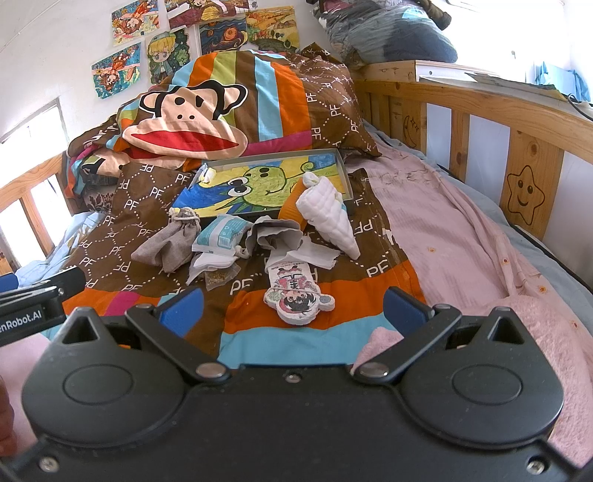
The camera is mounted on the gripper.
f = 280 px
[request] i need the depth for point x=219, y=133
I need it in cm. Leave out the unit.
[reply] 73.3
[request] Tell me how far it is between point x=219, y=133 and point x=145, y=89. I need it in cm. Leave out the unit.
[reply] 102.0
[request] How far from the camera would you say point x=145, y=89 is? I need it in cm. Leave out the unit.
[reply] 128.8
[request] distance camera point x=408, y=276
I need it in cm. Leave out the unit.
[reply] 29.2
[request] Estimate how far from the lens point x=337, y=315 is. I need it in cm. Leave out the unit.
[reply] 26.9
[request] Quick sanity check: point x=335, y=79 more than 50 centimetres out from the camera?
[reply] Yes
